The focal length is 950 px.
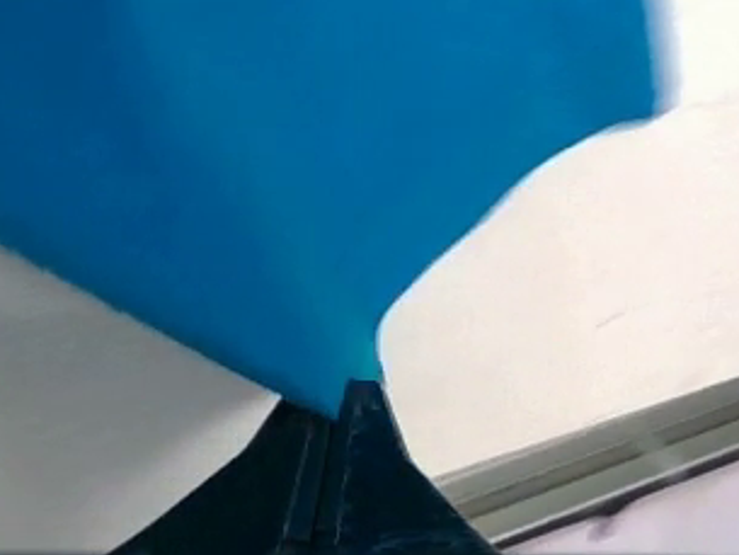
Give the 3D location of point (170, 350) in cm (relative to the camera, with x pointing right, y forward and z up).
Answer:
(-4.2, 20.0, -1.5)

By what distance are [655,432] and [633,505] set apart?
0.03 meters

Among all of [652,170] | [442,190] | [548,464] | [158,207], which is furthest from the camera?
[548,464]

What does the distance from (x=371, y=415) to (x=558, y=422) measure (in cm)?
15.1

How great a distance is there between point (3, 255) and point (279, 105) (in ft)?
0.19

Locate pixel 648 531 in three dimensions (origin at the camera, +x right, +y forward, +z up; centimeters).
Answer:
(8.9, 30.0, -8.1)

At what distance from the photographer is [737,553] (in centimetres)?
33.3

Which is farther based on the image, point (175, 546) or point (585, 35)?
point (585, 35)

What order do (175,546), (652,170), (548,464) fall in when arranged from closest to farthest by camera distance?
(175,546), (652,170), (548,464)

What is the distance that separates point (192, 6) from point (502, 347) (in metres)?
0.12

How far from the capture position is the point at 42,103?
16.4 cm

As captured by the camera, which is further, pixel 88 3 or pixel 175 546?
pixel 88 3

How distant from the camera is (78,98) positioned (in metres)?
0.17

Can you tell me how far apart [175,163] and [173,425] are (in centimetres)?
6.2

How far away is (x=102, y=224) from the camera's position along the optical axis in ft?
0.59

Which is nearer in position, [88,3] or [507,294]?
[88,3]

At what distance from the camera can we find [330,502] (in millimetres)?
93

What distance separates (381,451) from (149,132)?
0.294ft

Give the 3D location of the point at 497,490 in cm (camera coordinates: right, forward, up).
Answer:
(3.6, 26.6, -6.0)

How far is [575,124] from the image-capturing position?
0.705 feet

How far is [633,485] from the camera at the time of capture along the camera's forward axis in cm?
28.6

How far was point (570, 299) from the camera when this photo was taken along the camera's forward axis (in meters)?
0.24

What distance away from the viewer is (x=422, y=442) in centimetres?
24.4
